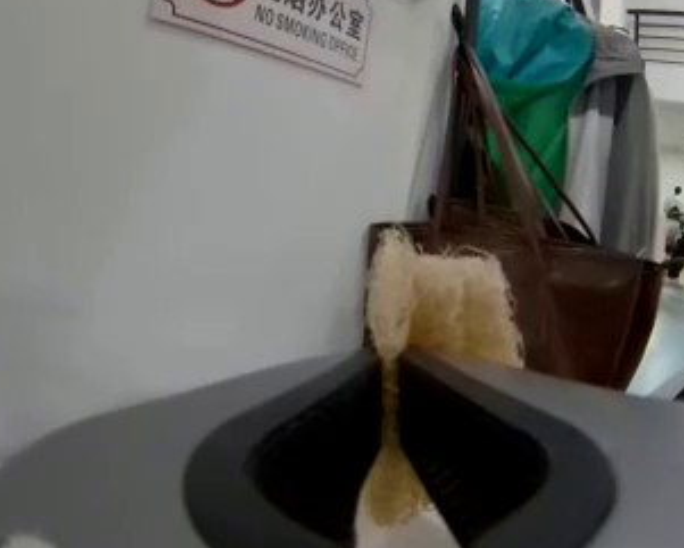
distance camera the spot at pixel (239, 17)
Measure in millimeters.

About 254 millimeters.

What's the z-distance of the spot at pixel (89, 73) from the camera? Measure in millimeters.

About 202 millimeters.

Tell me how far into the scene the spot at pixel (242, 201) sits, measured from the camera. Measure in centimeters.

About 33.6 centimeters.

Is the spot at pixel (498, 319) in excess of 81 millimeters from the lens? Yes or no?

Yes.

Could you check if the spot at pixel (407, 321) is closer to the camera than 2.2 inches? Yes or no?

No.

